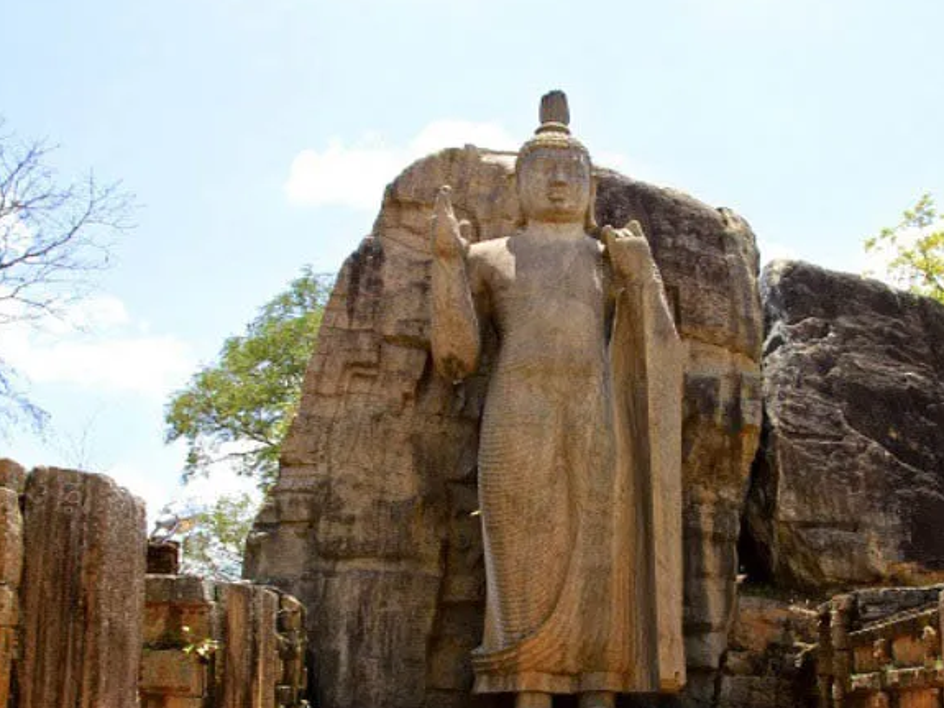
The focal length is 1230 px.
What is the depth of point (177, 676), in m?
6.406
